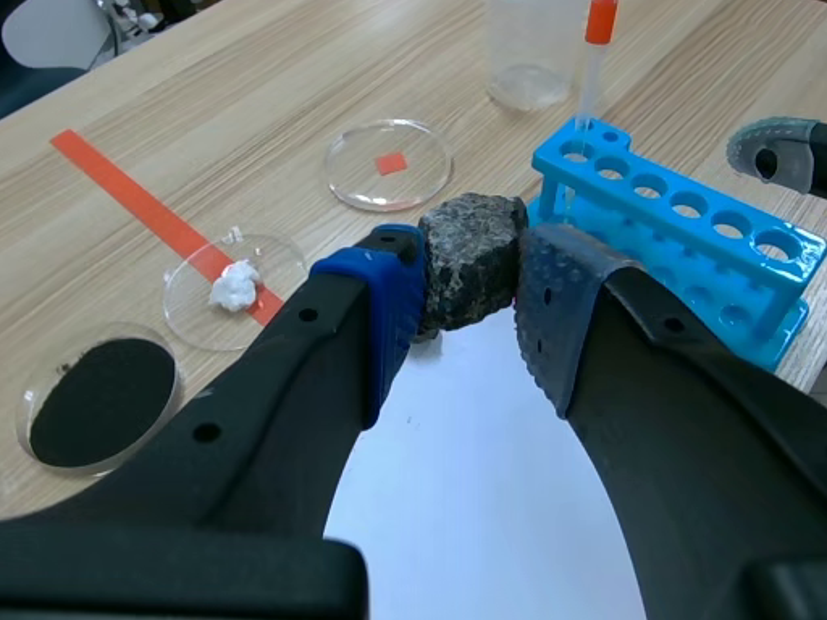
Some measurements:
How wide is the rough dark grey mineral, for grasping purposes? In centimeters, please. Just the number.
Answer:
2.1
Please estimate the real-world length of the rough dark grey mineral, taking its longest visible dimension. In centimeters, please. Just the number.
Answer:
3.0
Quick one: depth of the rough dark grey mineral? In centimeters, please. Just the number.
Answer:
14.6
